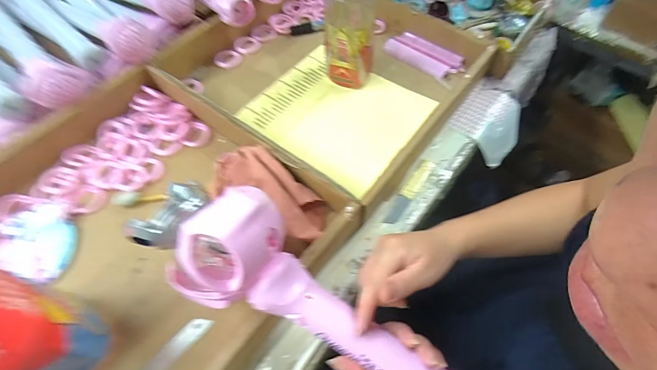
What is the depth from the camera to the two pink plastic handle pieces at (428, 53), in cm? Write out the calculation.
Opposite edges: (390, 38), (458, 72)
Physical size across the line of sight ~ 12.6 cm
Apparent size = sqrt((458 - 390)**2 + (72 - 38)**2) = 76 px
Focal length ~ 350 px
Distance from the camera = focal length * physical size / apparent size = 350 * 12.6 / 76 = 58.0 cm
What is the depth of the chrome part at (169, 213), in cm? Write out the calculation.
Opposite edges: (138, 244), (202, 185)
Physical size across the line of sight ~ 7.2 cm
Apparent size = sqrt((202 - 138)**2 + (244 - 185)**2) = 87 px
Distance from the camera = focal length * physical size / apparent size = 350 * 7.2 / 87 = 29.0 cm
